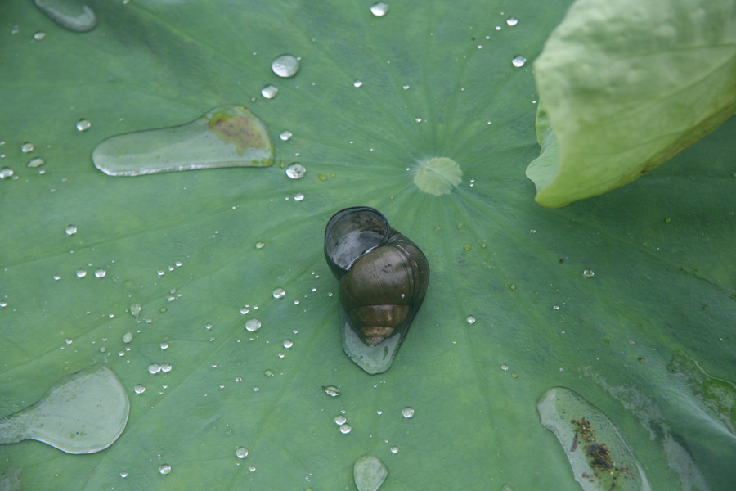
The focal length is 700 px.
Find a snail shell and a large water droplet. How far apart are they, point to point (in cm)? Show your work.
Snail shell: pixel (375, 272), depth ≈ 23.6 cm
Large water droplet: pixel (189, 145), depth ≈ 26.7 cm
Difference across the image ≈ 8.6 cm
Depth difference = 26.7 − 23.6 = 3.1 cm
Distance = √(difference across the image² + depth difference²) = √(8.6² + 3.1²) = 9.1 cm
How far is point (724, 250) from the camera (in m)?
0.251
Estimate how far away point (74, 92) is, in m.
0.271
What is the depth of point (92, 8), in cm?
27.8
